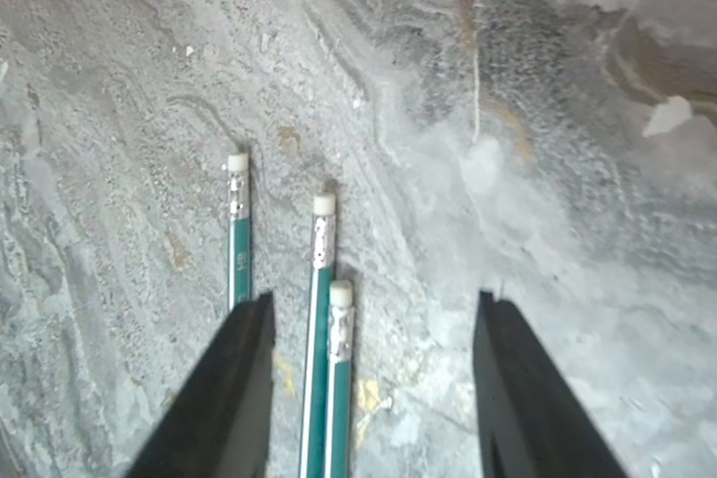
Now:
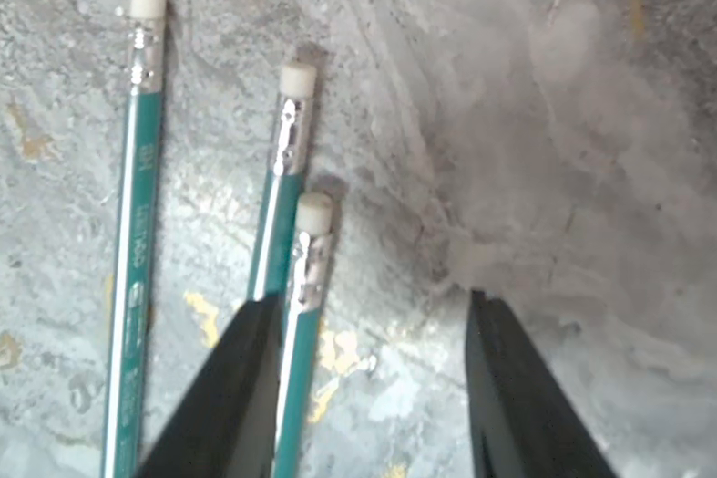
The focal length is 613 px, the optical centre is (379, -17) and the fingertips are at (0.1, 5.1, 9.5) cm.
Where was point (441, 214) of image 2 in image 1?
[421, 291]
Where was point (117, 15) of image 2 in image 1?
[223, 169]
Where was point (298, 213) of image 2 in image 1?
[330, 293]
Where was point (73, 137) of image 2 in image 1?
[202, 251]
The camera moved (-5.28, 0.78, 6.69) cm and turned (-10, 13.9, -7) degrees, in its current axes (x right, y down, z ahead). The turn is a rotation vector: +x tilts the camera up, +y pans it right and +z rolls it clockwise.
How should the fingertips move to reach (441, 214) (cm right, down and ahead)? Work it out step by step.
In image 1: (421, 291)
Lens distortion: small
With the camera's turn undone = (421, 291) rotated by (10, -13.9, 7) degrees = (243, 165)
Shift in x = 243 − 441 = -198 px
Pixels from centre = 243 − 379 = -136 px
Depth = (focal length × move right − pixels from centre × move ahead) ÷ shift = (613 × (-5.28) − (-136) × 6.69) ÷ (-198) = (-3236.64 − (-909.84)) ÷ (-198) = -2326.8 ÷ (-198) = 11.8 cm
Right of the camera ≈ 1.2 cm
Down from the camera ≈ 4.1 cm
Offset = (right, down, depth) − fingertips = (1.2, 4.1, 11.8) − (0.1, 5.1, 9.5) = (1.1, -1.0, 2.3) cm
Between the fingers? no
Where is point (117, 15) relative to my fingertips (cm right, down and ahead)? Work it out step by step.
In image 1: (223, 169)
Lens distortion: small
With the camera's turn undone = (223, 169) rotated by (10, -13.9, 7) degrees = (43, 39)
Shift in x = 43 − 117 = -74 px
Pixels from centre = 43 − 379 = -336 px
Depth = (focal length × move right − pixels from centre × move ahead) ÷ shift = (613 × (-5.28) − (-336) × 6.69) ÷ (-74) = (-3236.64 − (-2247.84)) ÷ (-74) = -988.8 ÷ (-74) = 13.4 cm
Right of the camera = (x − centre x) × depth ÷ focal length = (117 − 379) × 13.4 ÷ 613 = -5.7 cm
Down from the camera = (y − centre y) × depth ÷ focal length = (15 − (-17)) × 13.4 ÷ 613 = 0.7 cm
Offset = (right, down, depth) − fingertips = (-5.7, 0.7, 13.4) − (0.1, 5.1, 9.5) = (-5.8, -4.4, 3.9) cm
Between the fingers? no
